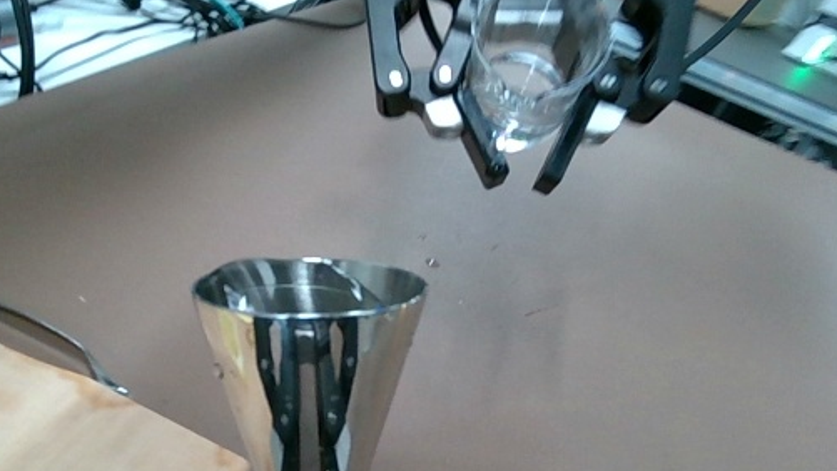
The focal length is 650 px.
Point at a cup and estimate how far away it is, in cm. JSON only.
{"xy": [542, 25], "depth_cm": 26.1}
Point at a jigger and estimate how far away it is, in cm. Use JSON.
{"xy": [308, 334], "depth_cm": 10.7}
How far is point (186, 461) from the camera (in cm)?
25.2
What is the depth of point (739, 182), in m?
0.83
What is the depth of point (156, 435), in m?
0.26
